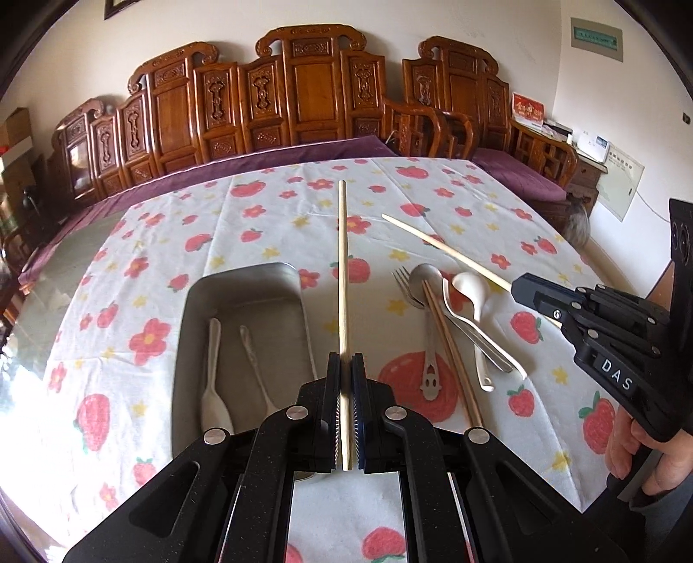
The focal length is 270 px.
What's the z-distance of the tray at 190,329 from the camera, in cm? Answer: 23.1 centimetres
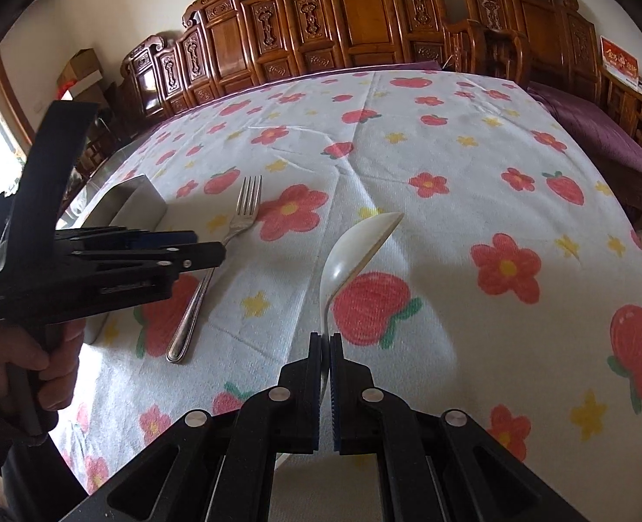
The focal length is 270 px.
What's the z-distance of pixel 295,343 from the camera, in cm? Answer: 15.3 centimetres
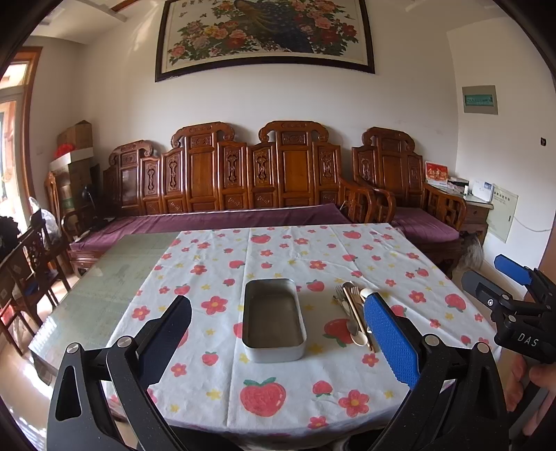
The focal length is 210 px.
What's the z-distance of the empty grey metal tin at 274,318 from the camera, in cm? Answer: 47.2 centimetres
